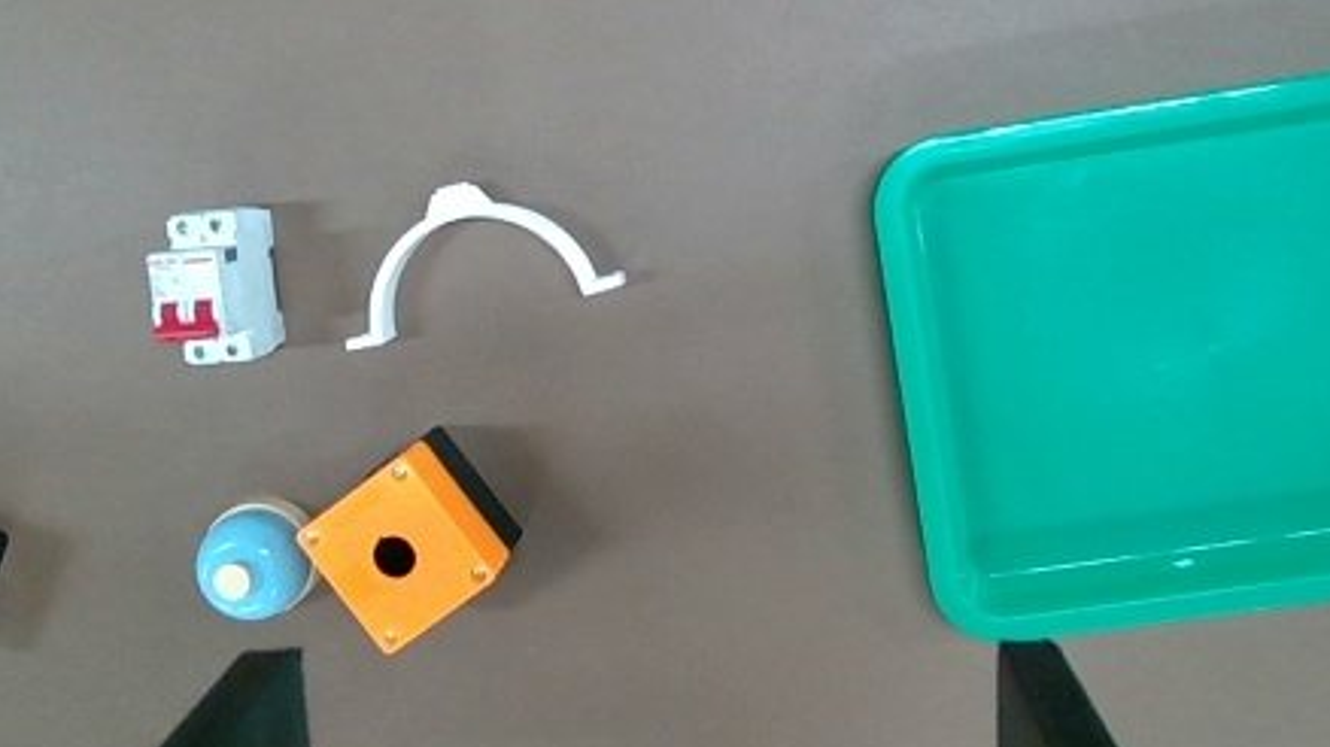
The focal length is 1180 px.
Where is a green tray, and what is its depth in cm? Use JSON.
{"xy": [1240, 347], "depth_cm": 60.9}
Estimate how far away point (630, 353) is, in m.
0.63
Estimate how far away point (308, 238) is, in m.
0.64
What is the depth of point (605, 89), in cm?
61.8
